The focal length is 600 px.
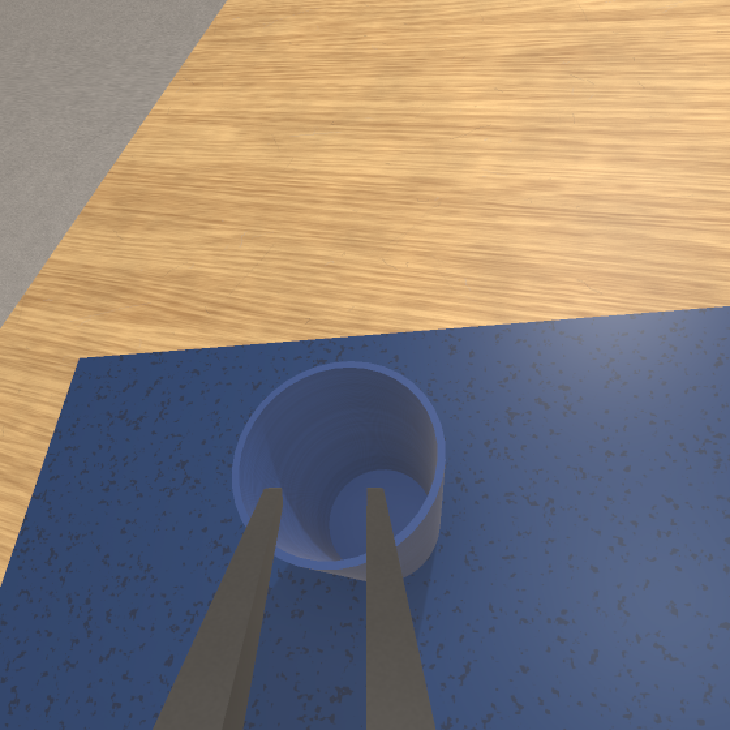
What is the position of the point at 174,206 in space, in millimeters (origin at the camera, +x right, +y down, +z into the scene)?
(-149, -124, 470)

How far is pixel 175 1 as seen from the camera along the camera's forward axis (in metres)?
2.321

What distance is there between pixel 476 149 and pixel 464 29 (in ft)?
0.486

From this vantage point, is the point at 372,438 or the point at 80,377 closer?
the point at 372,438

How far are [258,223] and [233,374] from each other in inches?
5.02

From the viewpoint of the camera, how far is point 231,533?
1.047 ft

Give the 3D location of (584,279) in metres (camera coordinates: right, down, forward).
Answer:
(0.128, -0.050, 0.351)

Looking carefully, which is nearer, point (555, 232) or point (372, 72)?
point (555, 232)

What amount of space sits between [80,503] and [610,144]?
404mm

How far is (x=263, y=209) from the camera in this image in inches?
17.50

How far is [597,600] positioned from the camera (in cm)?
26.4

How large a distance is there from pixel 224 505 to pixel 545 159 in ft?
0.995

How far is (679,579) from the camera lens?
26.1 centimetres

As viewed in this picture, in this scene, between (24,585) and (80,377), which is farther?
(80,377)

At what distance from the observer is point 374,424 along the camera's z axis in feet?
0.918

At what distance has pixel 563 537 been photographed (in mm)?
280

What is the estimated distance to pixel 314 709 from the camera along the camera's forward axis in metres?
0.268
